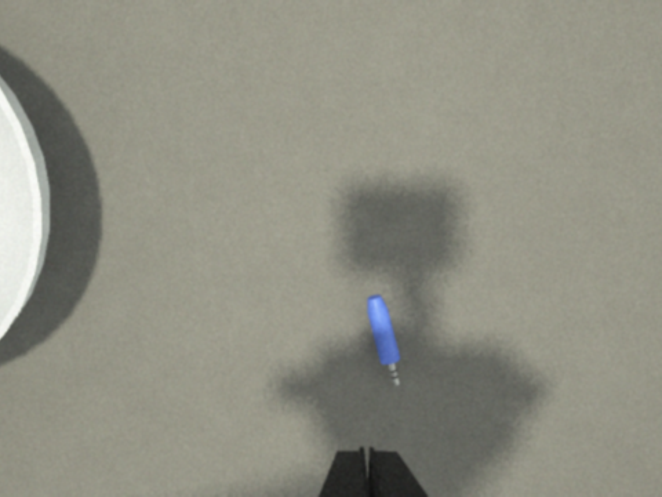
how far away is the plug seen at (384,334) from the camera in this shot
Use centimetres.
33.9cm

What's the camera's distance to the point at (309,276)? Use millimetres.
342mm

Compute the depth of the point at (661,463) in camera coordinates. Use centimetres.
37.2cm

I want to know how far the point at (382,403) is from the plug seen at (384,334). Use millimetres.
44mm

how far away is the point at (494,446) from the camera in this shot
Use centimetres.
36.6cm

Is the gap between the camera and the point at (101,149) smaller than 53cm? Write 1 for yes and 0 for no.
1

